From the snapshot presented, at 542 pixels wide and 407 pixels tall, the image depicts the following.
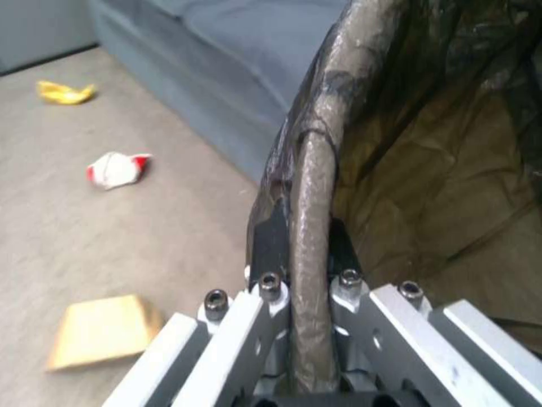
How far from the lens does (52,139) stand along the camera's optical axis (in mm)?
871

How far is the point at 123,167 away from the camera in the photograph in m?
0.729

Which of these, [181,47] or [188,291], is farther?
[181,47]

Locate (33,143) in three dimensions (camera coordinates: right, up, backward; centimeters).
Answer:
(-74.0, 14.9, -86.2)

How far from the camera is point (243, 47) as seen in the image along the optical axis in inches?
21.13

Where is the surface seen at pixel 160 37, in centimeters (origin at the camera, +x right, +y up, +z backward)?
(-29.9, 34.9, -75.7)

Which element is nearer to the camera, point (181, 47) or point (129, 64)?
point (181, 47)

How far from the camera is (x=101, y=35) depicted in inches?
51.03

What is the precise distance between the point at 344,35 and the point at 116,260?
604mm

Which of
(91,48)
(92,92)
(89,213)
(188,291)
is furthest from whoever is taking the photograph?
(91,48)

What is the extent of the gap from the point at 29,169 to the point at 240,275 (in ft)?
2.214

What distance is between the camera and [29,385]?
1.437 ft

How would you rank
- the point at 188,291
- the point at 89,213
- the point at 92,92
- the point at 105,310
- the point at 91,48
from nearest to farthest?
the point at 105,310 < the point at 188,291 < the point at 89,213 < the point at 92,92 < the point at 91,48

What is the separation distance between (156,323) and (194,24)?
1.583 feet

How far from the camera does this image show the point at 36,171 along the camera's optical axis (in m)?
0.768

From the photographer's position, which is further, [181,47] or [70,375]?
[181,47]

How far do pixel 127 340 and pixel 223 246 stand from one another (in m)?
0.248

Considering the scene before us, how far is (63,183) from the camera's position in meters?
0.733

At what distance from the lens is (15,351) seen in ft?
1.535

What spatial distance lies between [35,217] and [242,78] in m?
0.556

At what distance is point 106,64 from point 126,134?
520mm

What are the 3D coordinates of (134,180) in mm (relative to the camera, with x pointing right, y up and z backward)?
(-362, 54, -746)

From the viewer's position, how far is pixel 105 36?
4.190 feet
